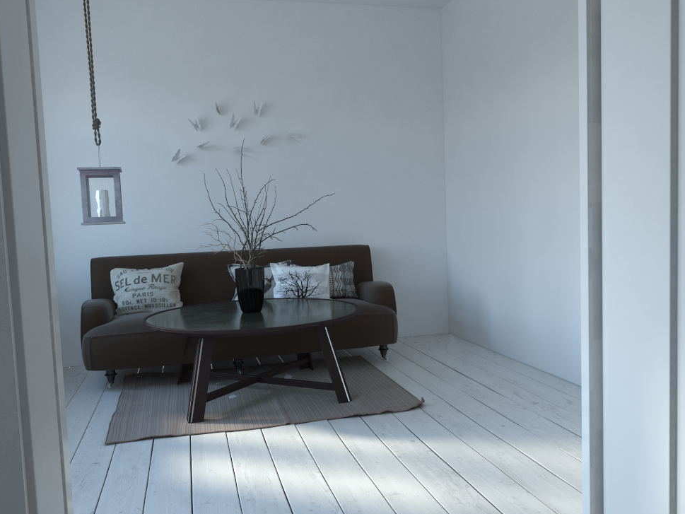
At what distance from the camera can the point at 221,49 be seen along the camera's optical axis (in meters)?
4.97

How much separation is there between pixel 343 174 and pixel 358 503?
3380 mm

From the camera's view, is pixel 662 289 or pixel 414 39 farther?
pixel 414 39

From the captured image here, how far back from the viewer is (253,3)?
502cm

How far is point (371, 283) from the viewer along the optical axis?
4741 mm

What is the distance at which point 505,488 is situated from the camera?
2.36 m

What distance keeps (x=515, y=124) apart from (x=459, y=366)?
171 cm

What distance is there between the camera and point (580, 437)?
2.87 metres

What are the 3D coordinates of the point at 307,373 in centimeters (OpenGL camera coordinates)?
(-24, -80, -427)

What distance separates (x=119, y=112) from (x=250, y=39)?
3.86 ft

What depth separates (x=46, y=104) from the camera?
4682mm

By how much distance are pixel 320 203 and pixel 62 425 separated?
4.02 m

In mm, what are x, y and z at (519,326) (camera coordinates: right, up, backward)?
(1240, -491, -4379)

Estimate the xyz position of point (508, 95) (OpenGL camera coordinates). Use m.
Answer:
(1.15, 1.12, -4.37)

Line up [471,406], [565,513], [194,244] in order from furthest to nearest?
[194,244], [471,406], [565,513]

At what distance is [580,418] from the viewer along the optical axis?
10.2 feet

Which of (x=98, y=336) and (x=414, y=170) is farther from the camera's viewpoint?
(x=414, y=170)

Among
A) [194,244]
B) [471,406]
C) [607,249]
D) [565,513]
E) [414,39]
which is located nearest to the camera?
[607,249]

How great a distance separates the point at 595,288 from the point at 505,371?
2.63m

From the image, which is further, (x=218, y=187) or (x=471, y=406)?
(x=218, y=187)

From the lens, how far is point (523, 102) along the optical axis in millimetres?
4191

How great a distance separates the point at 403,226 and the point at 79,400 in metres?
2.89

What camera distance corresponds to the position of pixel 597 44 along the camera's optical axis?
159 cm
